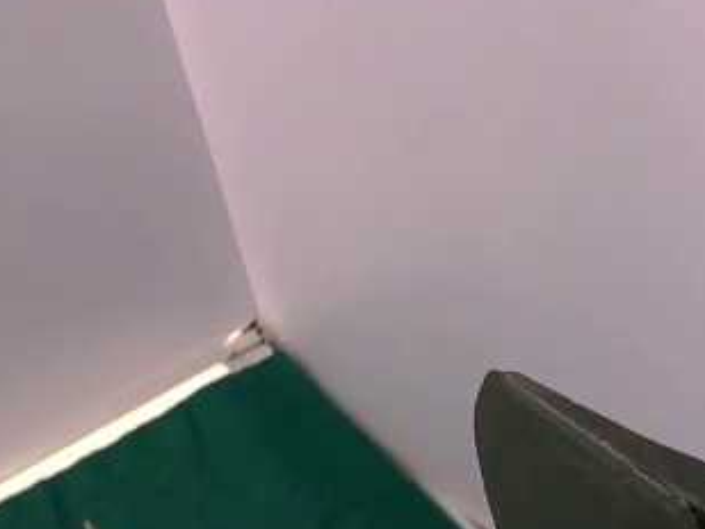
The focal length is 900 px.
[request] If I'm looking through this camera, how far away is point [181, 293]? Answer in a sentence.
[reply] The depth is 91.4 cm.
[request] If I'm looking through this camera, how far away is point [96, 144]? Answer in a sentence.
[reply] The depth is 78.7 cm.
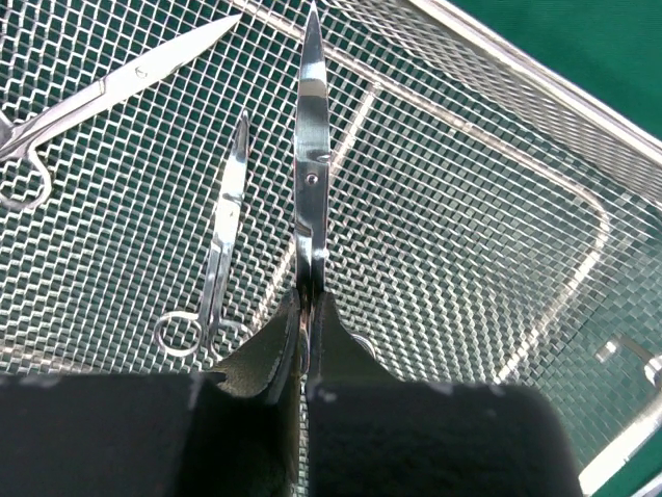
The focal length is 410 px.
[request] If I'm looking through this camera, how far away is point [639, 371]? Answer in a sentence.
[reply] The depth is 19.4 cm.
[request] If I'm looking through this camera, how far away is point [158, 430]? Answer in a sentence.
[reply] The depth is 3.0 cm.
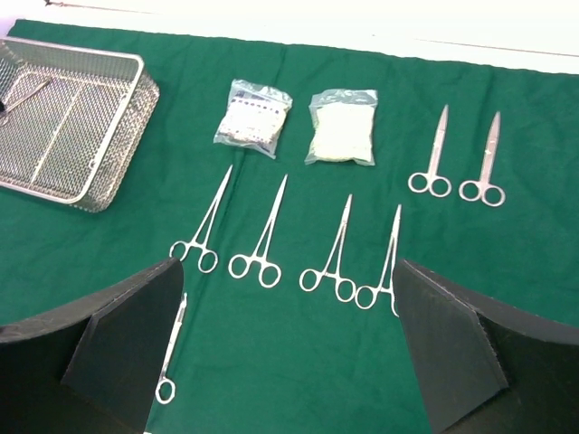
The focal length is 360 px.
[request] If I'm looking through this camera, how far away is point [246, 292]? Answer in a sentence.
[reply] The depth is 46.5 cm.
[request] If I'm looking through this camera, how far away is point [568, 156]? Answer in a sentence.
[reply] The depth is 43.8 cm.
